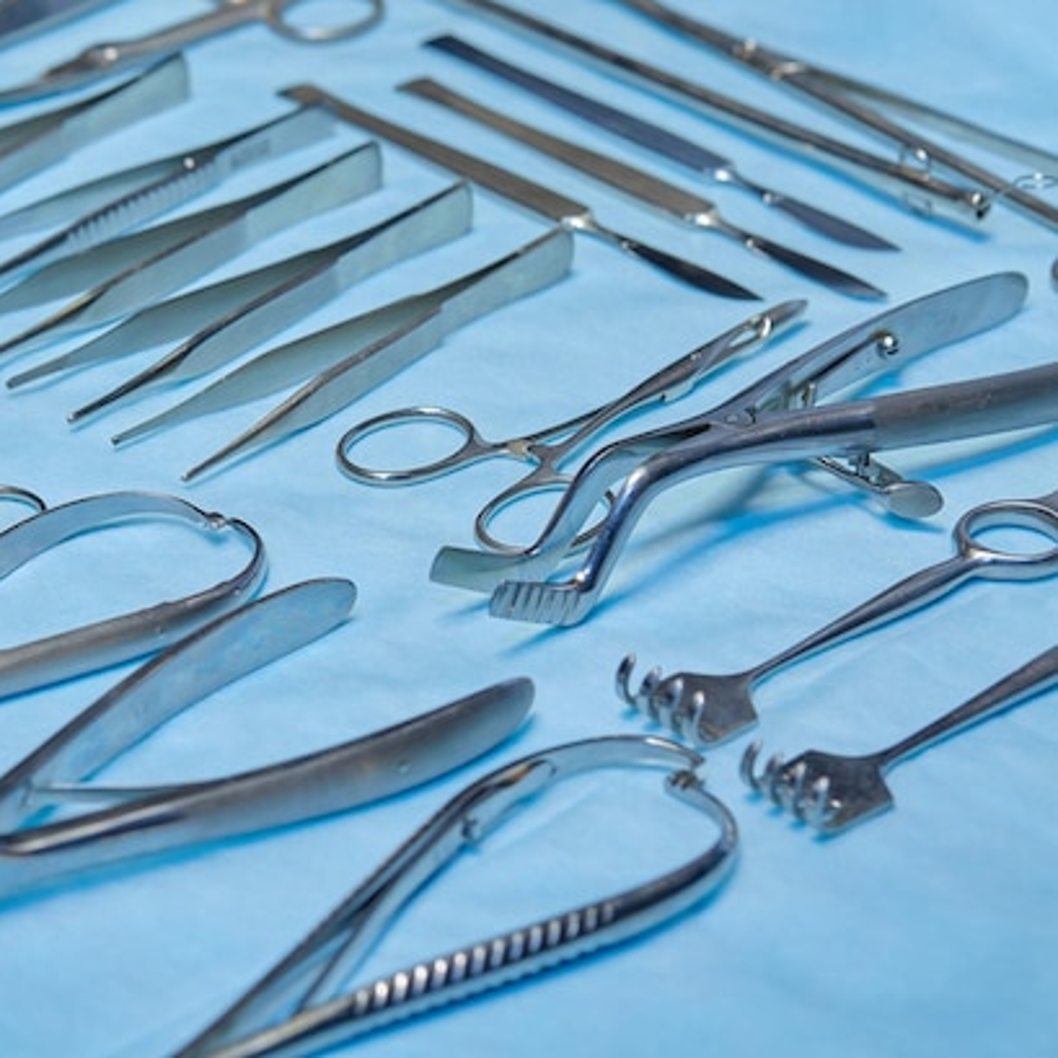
nearest to cam (the straight metal instrument @ x=642, y=187|the surgical instrument @ x=128, y=813): The surgical instrument
